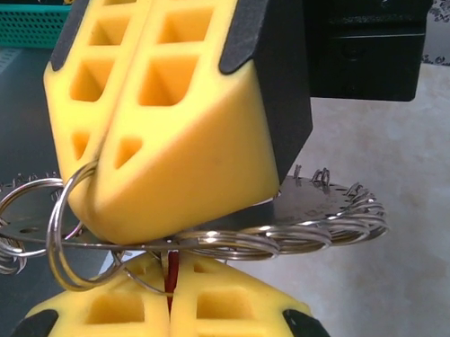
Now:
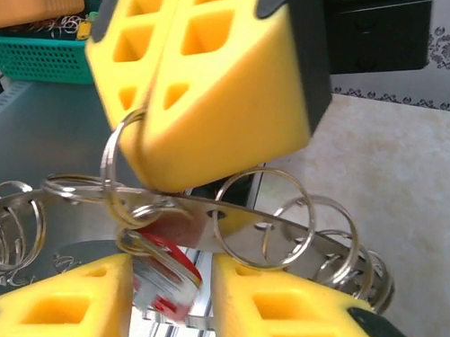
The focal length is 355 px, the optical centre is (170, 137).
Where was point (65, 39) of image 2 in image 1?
[51, 3]
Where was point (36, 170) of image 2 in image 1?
[33, 140]
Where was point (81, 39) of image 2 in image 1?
[68, 4]
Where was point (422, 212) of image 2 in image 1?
[410, 170]
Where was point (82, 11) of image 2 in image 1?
out of view
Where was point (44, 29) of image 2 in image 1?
out of view
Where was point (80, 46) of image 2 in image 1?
[68, 11]
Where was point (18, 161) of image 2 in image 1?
[15, 132]
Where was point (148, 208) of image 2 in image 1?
moved
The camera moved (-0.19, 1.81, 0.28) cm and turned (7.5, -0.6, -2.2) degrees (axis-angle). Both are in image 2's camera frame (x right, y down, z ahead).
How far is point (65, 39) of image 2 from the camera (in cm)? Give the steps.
Same point in image 1: (51, 3)
Lens distortion: small
Corrected for the turn = (51, 3) rotated by (-7.5, 0.6, 2.2) degrees = (64, 50)
Shift in y = 50 - 39 = 11 px
Pixels from centre = 50 - 137 = -87 px
Depth = (focal length · move down - pixels from centre · move ahead) / shift = (355 · 1.81 - (-87) · 0.28) / 11 = (642.55 - (-24.36)) / 11 = 666.91 / 11 = 60.6 cm
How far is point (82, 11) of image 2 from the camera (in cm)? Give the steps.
Same point in image 1: out of view, so can't triangulate
Depth ≈ 71.6 cm
